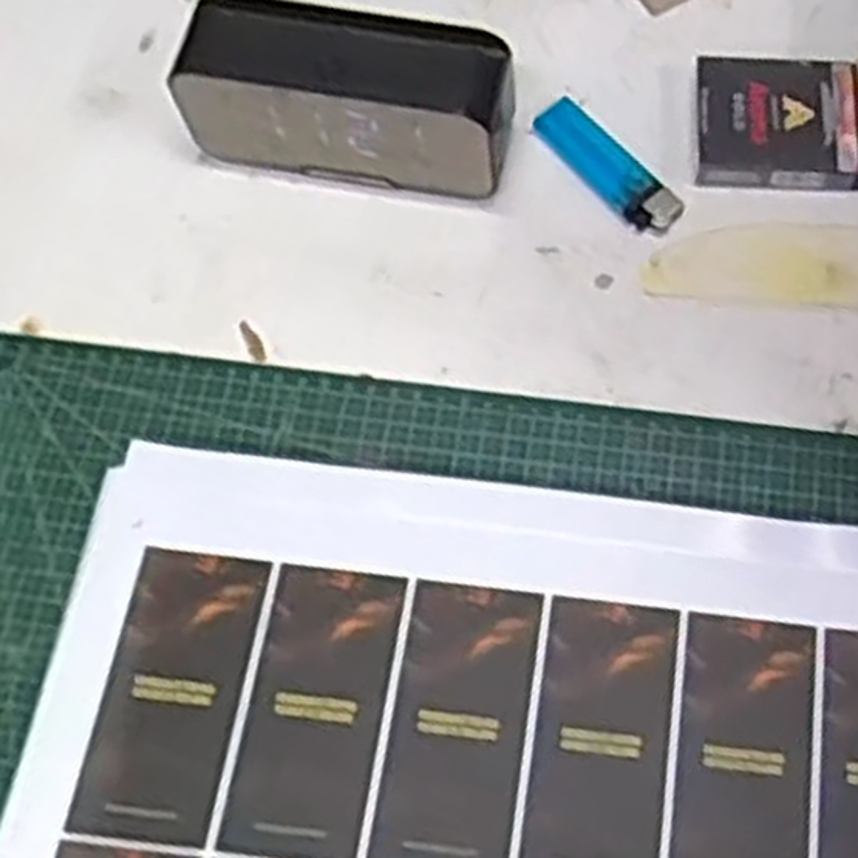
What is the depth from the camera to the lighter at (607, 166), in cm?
56.6
